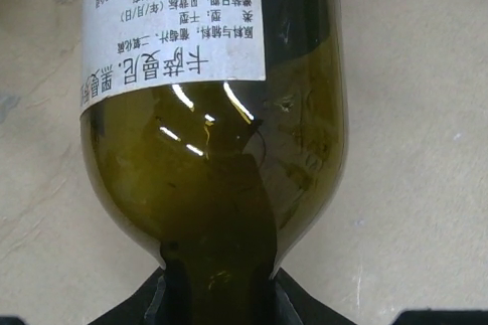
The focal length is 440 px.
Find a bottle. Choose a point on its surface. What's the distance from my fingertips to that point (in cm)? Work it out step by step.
Where the fingertips would meet: at (222, 272), depth ≈ 14.6 cm
Bottle: at (213, 101), depth ≈ 9.2 cm
Forward = object depth − fingertip depth = 9.2 − 14.6 = -5.4 cm
Right of the fingertips ≈ -0.1 cm
Down from the fingertips ≈ -4.9 cm
Total distance = √(forward² + right² + down²) = √((-5.4)² + (-0.1)² + (-4.9)²) = 7.3 cm
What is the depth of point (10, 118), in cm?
22.7
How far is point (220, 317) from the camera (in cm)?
10.3
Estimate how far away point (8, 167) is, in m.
0.222
